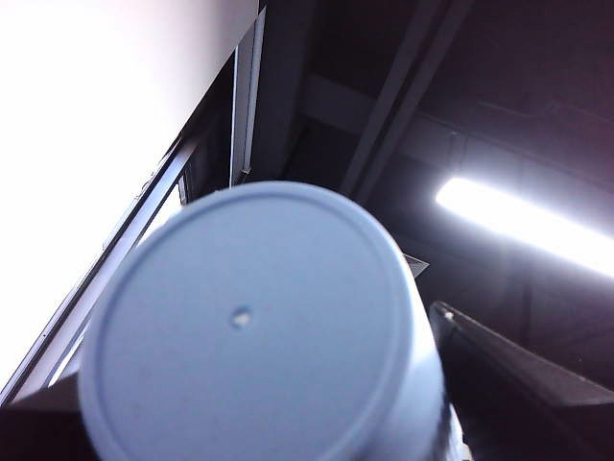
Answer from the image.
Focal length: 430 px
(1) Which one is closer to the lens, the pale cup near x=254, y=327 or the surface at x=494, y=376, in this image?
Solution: pale cup near x=254, y=327
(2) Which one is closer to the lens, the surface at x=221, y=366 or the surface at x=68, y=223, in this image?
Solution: surface at x=221, y=366
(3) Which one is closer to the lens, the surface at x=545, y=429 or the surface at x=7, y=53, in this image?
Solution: surface at x=545, y=429
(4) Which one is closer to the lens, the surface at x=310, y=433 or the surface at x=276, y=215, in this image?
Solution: surface at x=310, y=433
